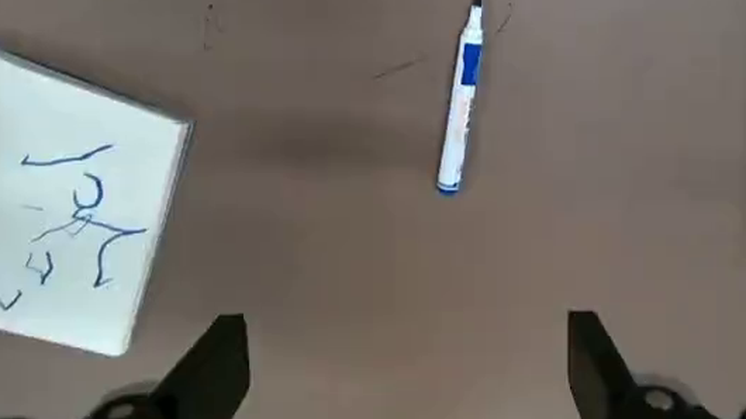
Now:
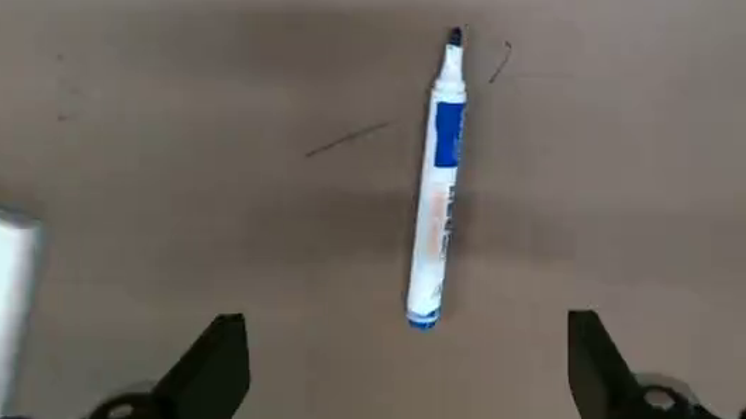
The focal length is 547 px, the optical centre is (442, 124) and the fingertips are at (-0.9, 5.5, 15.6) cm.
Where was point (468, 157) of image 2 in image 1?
[482, 81]
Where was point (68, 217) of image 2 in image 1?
[212, 120]
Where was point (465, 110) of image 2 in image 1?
[482, 49]
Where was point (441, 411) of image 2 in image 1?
[457, 255]
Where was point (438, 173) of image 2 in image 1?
[463, 88]
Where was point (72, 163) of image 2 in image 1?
[215, 80]
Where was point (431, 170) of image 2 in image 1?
[459, 87]
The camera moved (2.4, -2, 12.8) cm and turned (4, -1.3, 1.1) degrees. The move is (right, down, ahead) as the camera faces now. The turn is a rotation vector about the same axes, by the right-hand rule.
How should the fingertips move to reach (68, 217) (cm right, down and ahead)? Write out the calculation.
In image 1: (212, 120)
Lens distortion: small
Corrected for the turn = (212, 120) rotated by (-4, 1.3, -1.1) degrees = (226, 162)
Disparity in x = 226 - 68 = 158 px
Pixels from centre = 226 - 442 = -216 px
Depth = (focal length × move right - pixels from centre × move ahead) / disparity = (547 × 2.4 - (-216) × 12.8) / 158 = (1312.8 - (-2764.8)) / 158 = 4077.6 / 158 = 25.8 cm
Right of the camera ≈ -17.9 cm
Down from the camera ≈ 4.4 cm
From the fingertips = (right, down, depth) - fingertips = (-17.9, 4.4, 25.8) - (-0.9, 5.5, 15.6) = (-17.0, -1.1, 10.2) cm
Would the fingertips close on that exact spot? no
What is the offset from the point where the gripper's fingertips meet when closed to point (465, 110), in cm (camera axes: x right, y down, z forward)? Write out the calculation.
In image 1: (482, 49)
Lens distortion: small
Corrected for the turn = (482, 49) rotated by (-4, 1.3, -1.1) degrees = (493, 87)
Disparity in x = 493 - 465 = 28 px
Pixels from centre = 493 - 442 = 51 px
Depth = (focal length × move right - pixels from centre × move ahead) / disparity = (547 × 2.4 - 51 × 12.8) / 28 = (1312.8 - 652.8) / 28 = 660 / 28 = 23.6 cm
Right of the camera = (x - centre x) × depth / focal length = (465 - 442) × 23.6 / 547 = 1.0 cm
Down from the camera = (y - centre y) × depth / focal length = (110 - 124) × 23.6 / 547 = -0.6 cm
From the fingertips = (right, down, depth) - fingertips = (1.0, -0.6, 23.6) - (-0.9, 5.5, 15.6) = (1.9, -6.1, 8.0) cm
Would the fingertips close on that exact spot? no
